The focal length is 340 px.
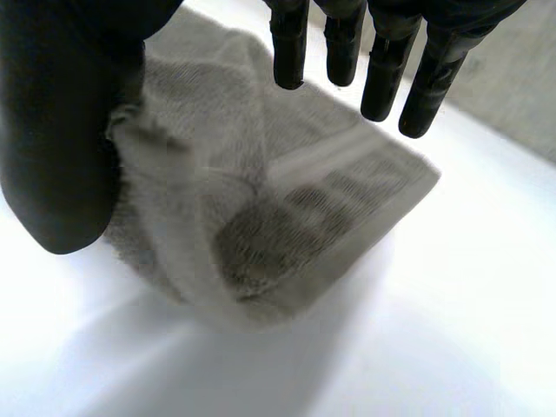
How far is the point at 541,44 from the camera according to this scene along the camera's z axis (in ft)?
1.755

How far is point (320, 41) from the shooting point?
68.3 cm

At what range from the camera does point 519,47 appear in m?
0.551

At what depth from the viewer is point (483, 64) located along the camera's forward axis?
0.589 meters

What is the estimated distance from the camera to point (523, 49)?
550 mm

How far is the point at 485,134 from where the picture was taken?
584 millimetres

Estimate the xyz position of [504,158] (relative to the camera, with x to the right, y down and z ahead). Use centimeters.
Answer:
(36.8, -7.6, 54.5)

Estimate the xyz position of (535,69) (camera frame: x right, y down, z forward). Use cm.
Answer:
(42.3, -22.0, 55.0)

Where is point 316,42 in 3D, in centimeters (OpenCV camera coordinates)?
(8.3, -32.6, 67.9)

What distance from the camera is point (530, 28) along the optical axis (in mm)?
536

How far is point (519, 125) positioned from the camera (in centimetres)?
58.8

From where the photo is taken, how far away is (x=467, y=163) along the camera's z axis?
503 mm
